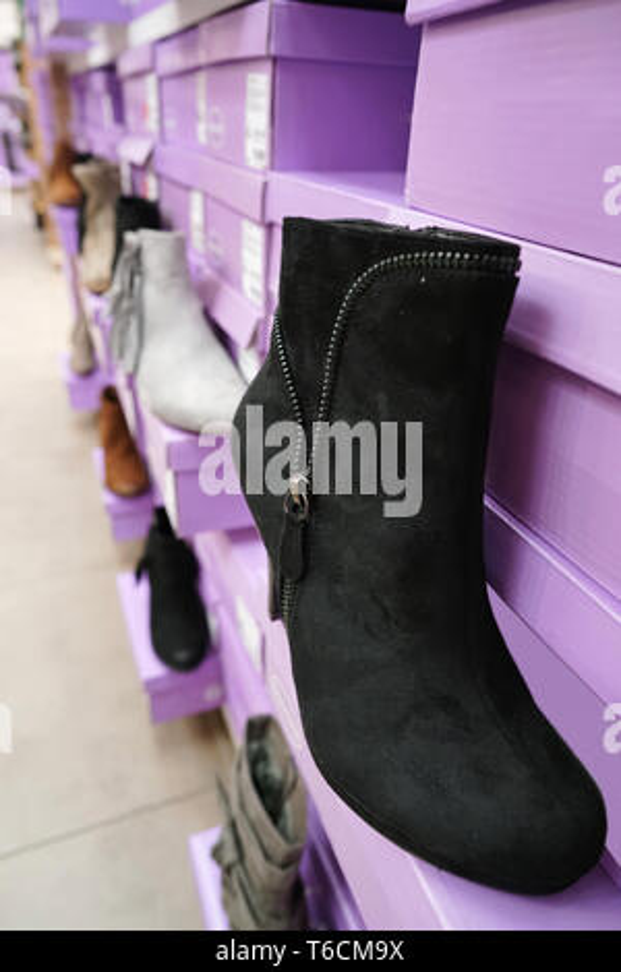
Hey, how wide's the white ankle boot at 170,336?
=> 0.093 metres
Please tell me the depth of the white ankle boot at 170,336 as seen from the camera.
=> 0.783 metres
